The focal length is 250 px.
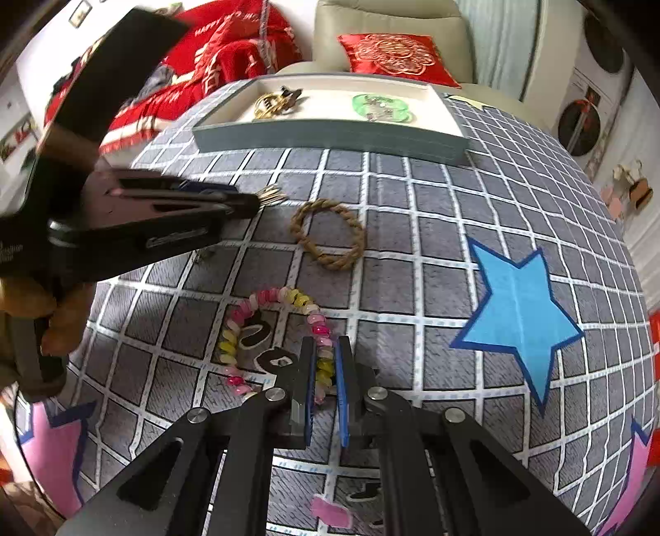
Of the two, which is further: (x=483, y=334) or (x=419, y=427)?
(x=483, y=334)

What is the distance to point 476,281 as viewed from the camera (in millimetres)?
147

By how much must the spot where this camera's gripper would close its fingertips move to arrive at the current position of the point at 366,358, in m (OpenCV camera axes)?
(0.022, 0.004, -0.002)

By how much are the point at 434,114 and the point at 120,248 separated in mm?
381

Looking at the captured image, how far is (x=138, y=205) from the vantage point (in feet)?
0.28

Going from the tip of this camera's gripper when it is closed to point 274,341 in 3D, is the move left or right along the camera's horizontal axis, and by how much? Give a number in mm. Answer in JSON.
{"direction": "left", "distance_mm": 28}

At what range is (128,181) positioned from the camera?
0.11 m

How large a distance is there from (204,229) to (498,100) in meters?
1.03

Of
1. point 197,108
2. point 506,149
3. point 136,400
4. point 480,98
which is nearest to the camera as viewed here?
point 136,400

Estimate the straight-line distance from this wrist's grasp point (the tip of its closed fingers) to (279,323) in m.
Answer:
0.03

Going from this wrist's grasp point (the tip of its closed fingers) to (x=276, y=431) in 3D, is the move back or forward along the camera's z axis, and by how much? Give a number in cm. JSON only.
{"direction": "back", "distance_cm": 6.7}

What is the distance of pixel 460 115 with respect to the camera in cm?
29.2

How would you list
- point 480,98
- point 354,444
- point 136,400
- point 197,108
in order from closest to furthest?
point 354,444, point 136,400, point 197,108, point 480,98

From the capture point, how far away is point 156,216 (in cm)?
8.3

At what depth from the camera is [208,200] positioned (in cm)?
12.4

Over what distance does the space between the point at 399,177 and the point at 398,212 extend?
46 mm

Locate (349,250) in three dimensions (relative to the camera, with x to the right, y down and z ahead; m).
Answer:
(0.017, -0.020, 0.162)

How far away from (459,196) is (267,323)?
18.5 centimetres

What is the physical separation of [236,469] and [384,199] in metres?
0.19

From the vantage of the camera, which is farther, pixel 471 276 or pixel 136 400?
pixel 471 276

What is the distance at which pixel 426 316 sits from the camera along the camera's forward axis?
0.453 feet

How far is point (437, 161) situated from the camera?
8.39 inches

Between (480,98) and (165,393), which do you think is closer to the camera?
(165,393)

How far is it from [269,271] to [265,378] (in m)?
0.07

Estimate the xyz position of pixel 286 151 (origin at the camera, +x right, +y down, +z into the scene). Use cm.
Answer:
(-3.7, -13.0, 22.8)

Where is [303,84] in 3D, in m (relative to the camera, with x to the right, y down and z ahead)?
(-0.031, -0.319, 0.319)

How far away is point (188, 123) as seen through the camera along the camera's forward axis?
29.7 cm
